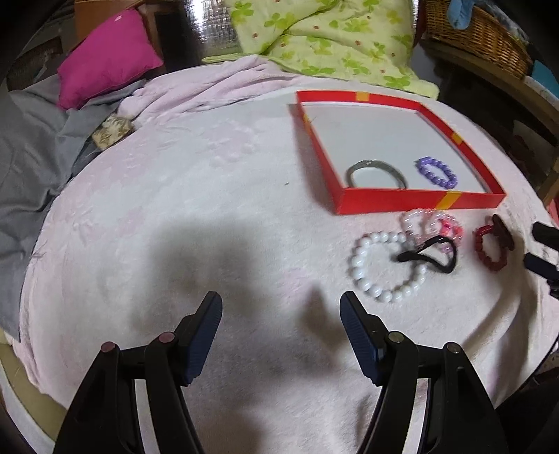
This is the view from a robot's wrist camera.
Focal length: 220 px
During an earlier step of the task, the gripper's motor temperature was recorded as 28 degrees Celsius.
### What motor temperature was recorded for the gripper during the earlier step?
28 degrees Celsius

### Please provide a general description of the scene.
A broad surface covered with a pale, wrinkled cloth holds an open box and several small looped items resembling bracelets or hair ties. Black gripper fingers enter from the lower and right edges of the view. Folded fabrics, a bright pink item and a woven basket are visible in the background.

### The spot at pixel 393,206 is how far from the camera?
approximately 17.7 cm

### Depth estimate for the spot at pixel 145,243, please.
approximately 17.9 cm

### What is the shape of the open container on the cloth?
The container is rectangular.

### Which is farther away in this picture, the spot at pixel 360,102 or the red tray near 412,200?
the spot at pixel 360,102

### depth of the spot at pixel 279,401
approximately 10.8 cm

